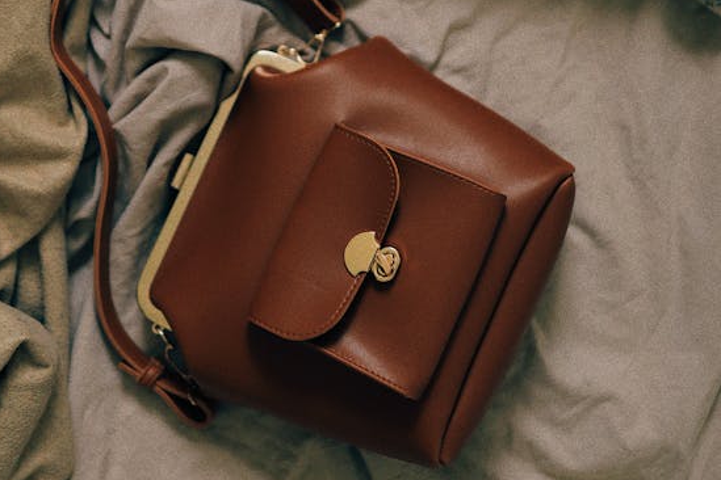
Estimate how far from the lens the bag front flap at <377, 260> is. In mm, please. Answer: Approx. 666mm
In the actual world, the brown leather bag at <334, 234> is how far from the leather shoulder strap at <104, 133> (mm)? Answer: Approx. 148mm
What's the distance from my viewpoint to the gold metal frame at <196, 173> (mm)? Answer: Approx. 756mm
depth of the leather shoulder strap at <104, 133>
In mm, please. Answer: Approx. 750mm
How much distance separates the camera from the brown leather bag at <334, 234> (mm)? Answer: Approx. 680mm
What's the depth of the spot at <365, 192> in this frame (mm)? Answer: Approx. 676mm
